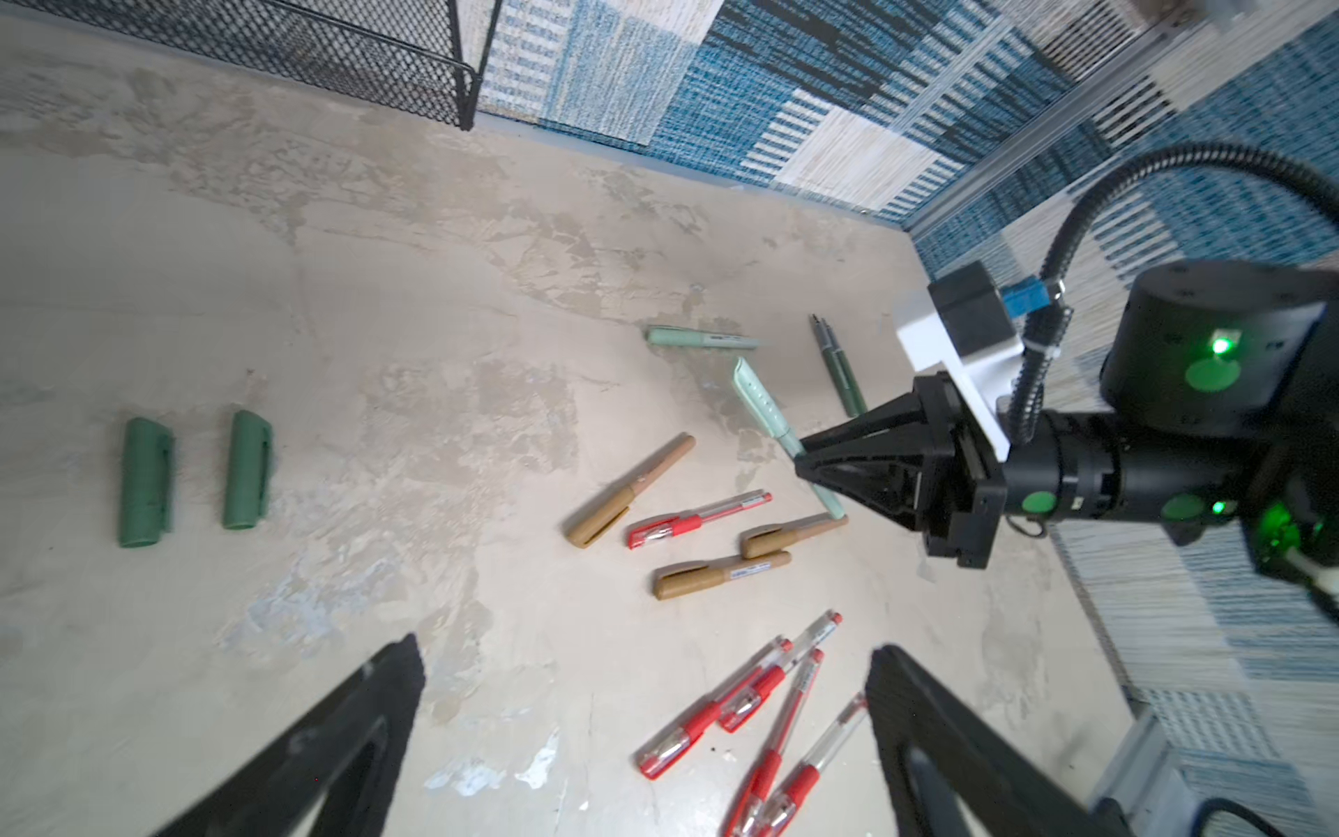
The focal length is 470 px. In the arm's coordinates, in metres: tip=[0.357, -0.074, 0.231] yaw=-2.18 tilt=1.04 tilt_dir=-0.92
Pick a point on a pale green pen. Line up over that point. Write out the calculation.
Pale green pen: pixel (750, 388)
Going straight down, the gripper lands at: (460, 677)
Error right in the image ≈ 0.136 m
Error up in the image ≈ 0.153 m
Image right, in the arm's axes = (cos(yaw), sin(yaw)) = (cos(-2.18), sin(-2.18)) = (-0.572, -0.820)
Image up, in the arm's axes = (-sin(yaw), cos(yaw)) = (0.820, -0.572)
Move = error right · image right + error up · image up = 0.136 · (-0.572, -0.820) + 0.153 · (0.820, -0.572) = (0.048, -0.199) m
New position = tip + move = (0.357, -0.074) + (0.048, -0.199) = (0.405, -0.273) m
Length of the move = √(0.048² + (-0.199)²) = 0.205 m
Lined up to begin with (within 0.02 m)? 0.205 ≥ 0.02, so no
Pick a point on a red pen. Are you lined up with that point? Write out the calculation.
Red pen: pixel (681, 524)
Going straight down, the gripper lands at: (460, 677)
Error right in the image ≈ 0.143 m
Error up in the image ≈ 0.095 m
Image right, in the arm's axes = (cos(yaw), sin(yaw)) = (cos(-2.18), sin(-2.18)) = (-0.572, -0.820)
Image up, in the arm's axes = (-sin(yaw), cos(yaw)) = (0.820, -0.572)
Move = error right · image right + error up · image up = 0.143 · (-0.572, -0.820) + 0.095 · (0.820, -0.572) = (-0.004, -0.172) m
New position = tip + move = (0.357, -0.074) + (-0.004, -0.172) = (0.353, -0.246) m
Length of the move = √((-0.004)² + (-0.172)²) = 0.172 m
Lined up (within 0.02 m)? 0.172 ≥ 0.02, so no
